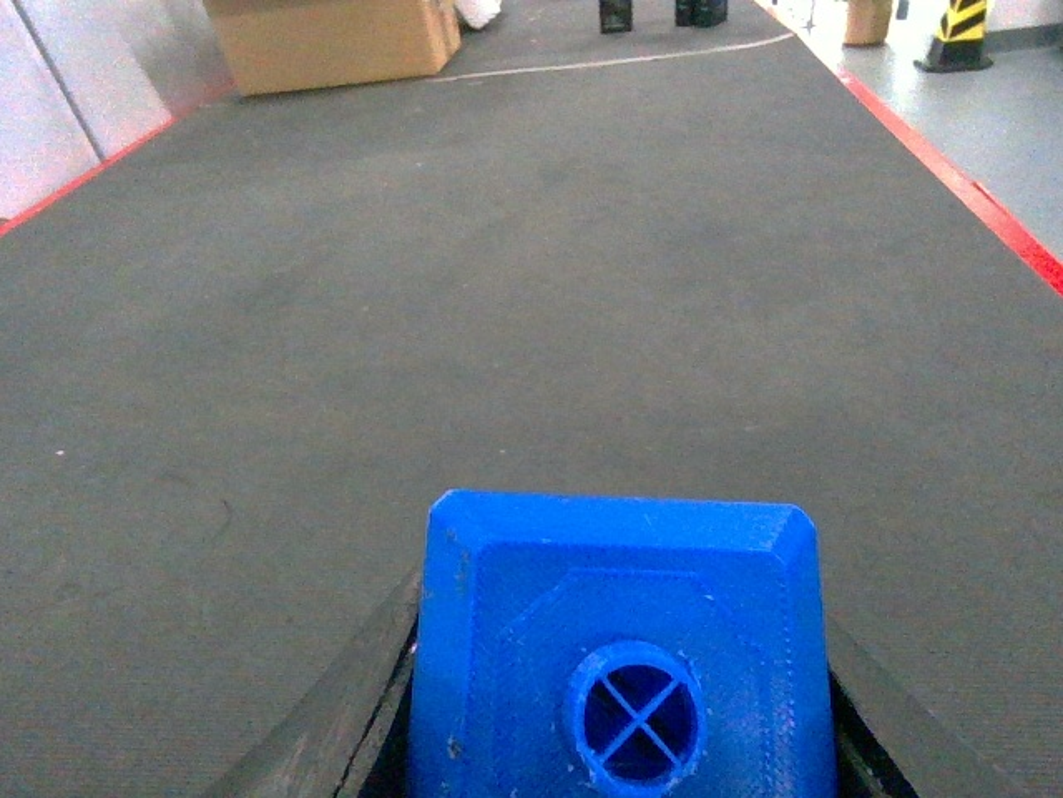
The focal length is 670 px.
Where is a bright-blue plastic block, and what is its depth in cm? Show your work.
Location: (618, 647)
Opposite edges: (419, 644), (824, 644)
Size in the image = 824 - 419 = 405 px
Real size ≈ 4.3 cm
Depth = focal length · real size / size in the image = 670 · 4.3 / 405 = 7.1 cm
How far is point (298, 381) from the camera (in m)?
0.577
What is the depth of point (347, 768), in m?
0.060
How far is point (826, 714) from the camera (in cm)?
6.8
